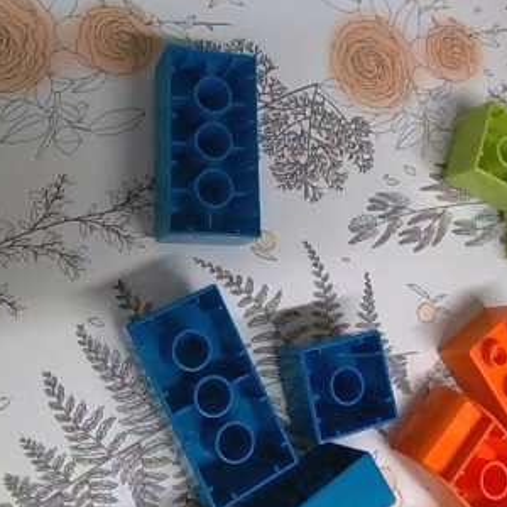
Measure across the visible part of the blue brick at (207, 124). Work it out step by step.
Real size ≈ 6.7 cm
Opposite edges: (206, 242), (209, 49)
Size in the image = √((209 - 206)² + (242 - 49)²) = 193 px
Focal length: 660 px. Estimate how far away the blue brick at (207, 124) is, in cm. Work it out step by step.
Depth = focal length · real size / size in the image = 660 · 6.7 / 193 = 22.9 cm
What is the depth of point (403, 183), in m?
0.268
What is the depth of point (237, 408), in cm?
21.8
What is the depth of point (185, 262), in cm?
23.2
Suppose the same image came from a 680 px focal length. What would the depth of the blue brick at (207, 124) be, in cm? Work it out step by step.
Depth = focal length · real size / size in the image = 680 · 6.7 / 193 = 23.6 cm
